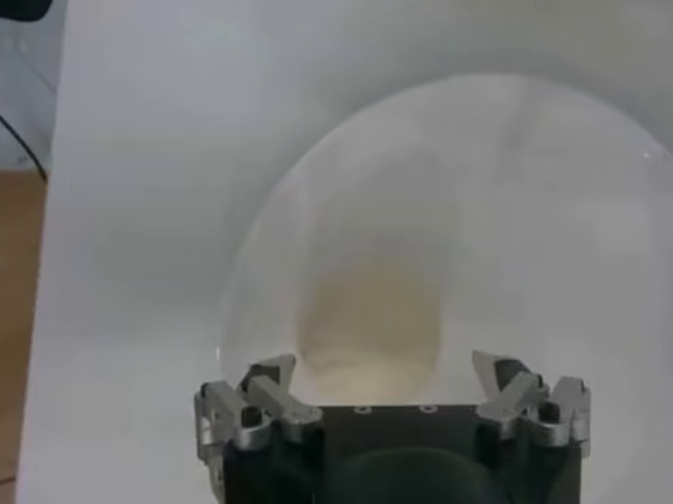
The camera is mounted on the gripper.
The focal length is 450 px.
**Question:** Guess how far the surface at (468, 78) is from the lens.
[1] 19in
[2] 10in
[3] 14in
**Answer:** [2]

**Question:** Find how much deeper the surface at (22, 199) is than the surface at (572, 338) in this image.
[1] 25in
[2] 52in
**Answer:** [1]

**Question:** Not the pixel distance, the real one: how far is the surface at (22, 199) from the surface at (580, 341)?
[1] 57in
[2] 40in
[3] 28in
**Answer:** [2]

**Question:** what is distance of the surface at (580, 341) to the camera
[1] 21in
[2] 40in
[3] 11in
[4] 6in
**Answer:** [3]

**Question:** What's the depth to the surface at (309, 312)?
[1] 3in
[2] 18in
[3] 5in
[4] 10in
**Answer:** [4]

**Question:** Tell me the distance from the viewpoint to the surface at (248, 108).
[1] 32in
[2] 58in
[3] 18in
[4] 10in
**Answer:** [4]

